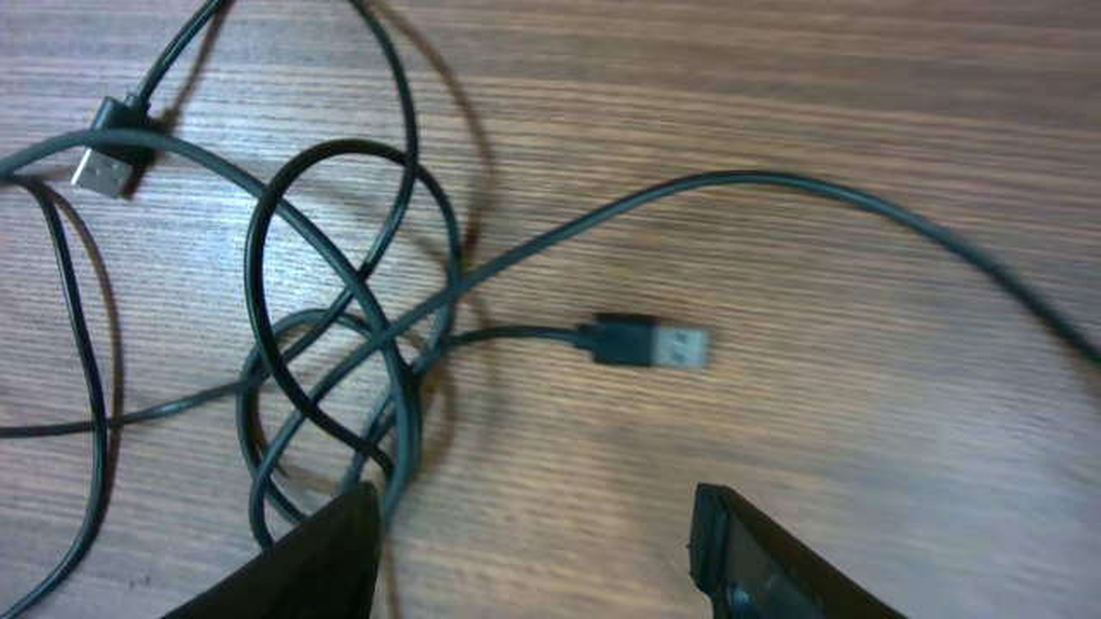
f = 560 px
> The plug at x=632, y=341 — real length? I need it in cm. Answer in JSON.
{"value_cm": 3.4}
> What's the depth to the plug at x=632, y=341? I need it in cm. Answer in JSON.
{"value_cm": 15.4}
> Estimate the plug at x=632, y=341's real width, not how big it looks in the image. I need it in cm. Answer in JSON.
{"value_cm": 1.4}
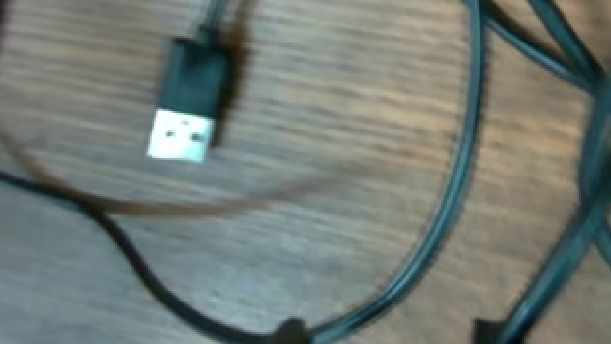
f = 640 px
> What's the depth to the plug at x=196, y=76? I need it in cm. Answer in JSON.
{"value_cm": 14.6}
